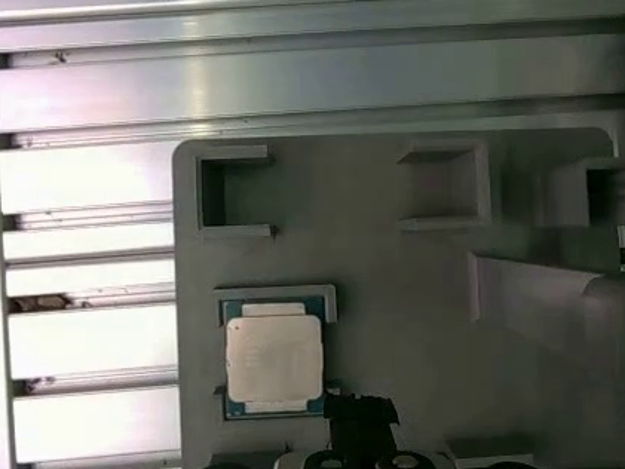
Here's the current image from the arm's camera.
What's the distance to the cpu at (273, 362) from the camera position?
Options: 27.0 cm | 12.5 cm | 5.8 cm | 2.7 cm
27.0 cm
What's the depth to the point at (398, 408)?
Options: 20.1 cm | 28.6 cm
28.6 cm
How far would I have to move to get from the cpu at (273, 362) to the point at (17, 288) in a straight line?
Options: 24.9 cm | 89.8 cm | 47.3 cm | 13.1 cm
13.1 cm
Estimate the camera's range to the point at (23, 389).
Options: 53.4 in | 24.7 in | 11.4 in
11.4 in
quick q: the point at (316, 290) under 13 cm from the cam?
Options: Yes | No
No
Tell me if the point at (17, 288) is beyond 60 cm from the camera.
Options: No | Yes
No
